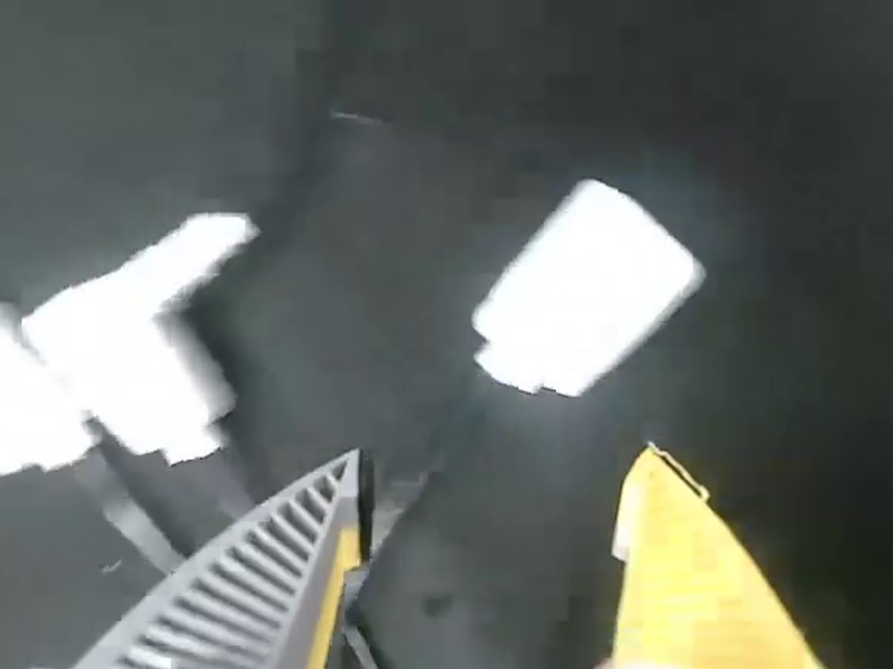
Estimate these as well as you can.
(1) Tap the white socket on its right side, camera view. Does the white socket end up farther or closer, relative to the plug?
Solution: closer
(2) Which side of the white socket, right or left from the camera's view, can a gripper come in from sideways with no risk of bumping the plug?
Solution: right
